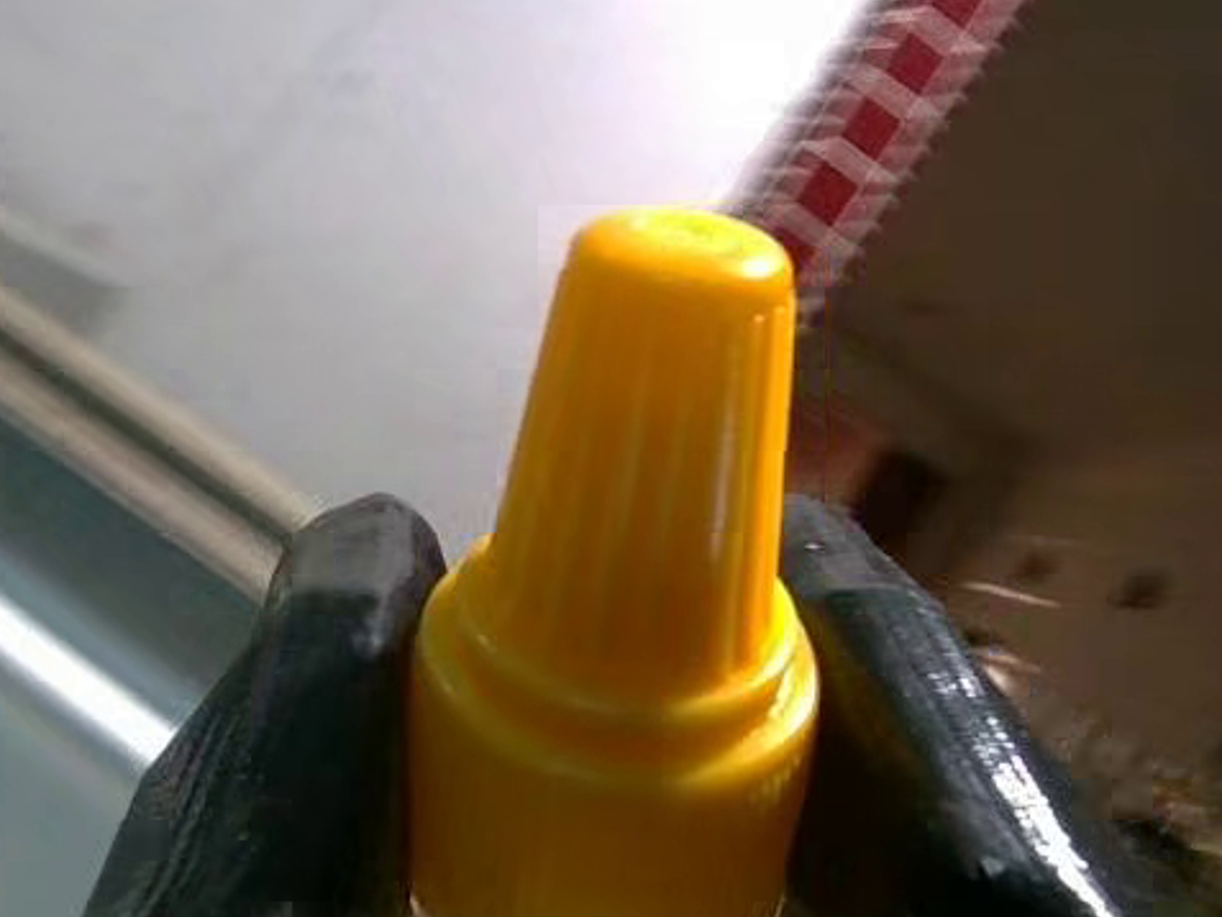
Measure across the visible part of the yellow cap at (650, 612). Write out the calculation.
True span ≈ 2.4 cm
Edge pixels: (426, 612), (792, 612)
Span in the image = 792 - 426 = 366 px
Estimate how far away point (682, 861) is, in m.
0.066
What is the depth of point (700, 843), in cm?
6.5
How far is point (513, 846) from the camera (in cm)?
6.7
